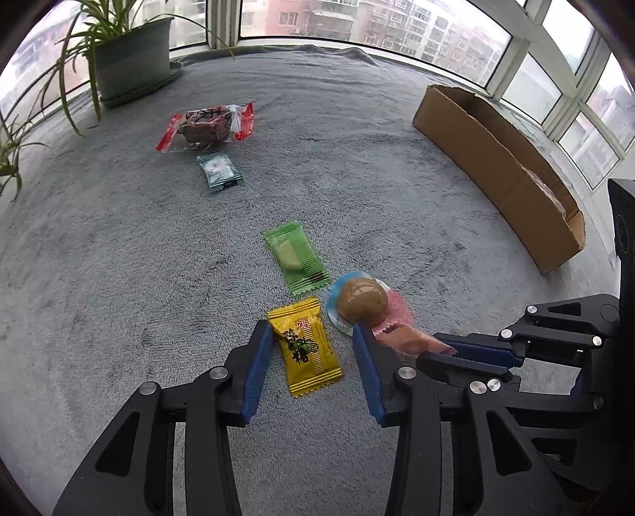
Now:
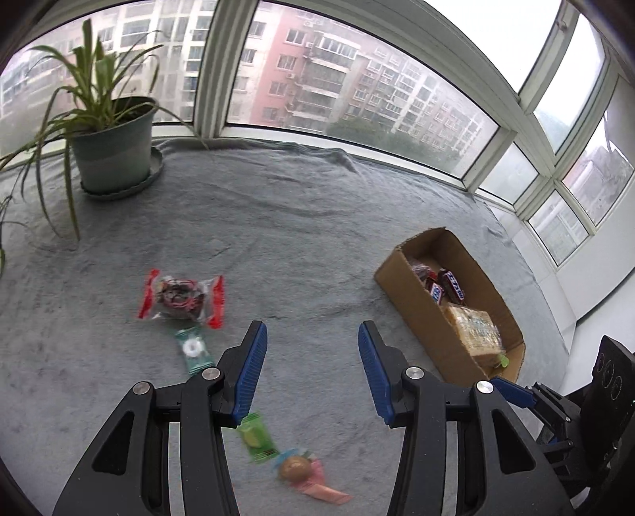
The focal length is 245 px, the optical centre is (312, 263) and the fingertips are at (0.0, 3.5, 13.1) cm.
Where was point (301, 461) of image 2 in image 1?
[373, 285]
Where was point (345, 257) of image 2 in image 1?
[380, 108]
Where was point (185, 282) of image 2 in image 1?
[211, 108]
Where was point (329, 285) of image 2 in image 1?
[367, 123]
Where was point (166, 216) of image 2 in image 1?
[190, 94]
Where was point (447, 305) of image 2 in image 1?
[498, 142]
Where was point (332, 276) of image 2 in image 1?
[369, 118]
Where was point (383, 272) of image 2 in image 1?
[422, 114]
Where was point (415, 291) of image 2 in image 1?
[462, 122]
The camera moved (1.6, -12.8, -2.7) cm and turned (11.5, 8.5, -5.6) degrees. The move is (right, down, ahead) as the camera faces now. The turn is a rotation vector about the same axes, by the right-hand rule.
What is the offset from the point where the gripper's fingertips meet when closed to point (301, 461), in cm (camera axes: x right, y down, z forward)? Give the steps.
Same point in image 1: (373, 285)
Lens distortion: too large to triangulate
Depth ≈ 16.3 cm
Right of the camera ≈ -1.0 cm
Down from the camera ≈ 17.3 cm
From the fingertips = (right, down, depth) - fingertips = (-1.0, 17.3, 16.3) - (0.0, 3.5, 13.1) = (-1.0, 13.8, 3.2) cm
Would the fingertips close on that exact spot? no
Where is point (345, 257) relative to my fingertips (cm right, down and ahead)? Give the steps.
Same point in image 1: (380, 108)
Lens distortion: too large to triangulate
Depth ≈ 33.9 cm
Right of the camera ≈ 4.6 cm
Down from the camera ≈ -1.0 cm
From the fingertips = (right, down, depth) - fingertips = (4.6, -1.0, 33.9) - (0.0, 3.5, 13.1) = (4.6, -4.5, 20.8) cm
Would the fingertips close on that exact spot? no
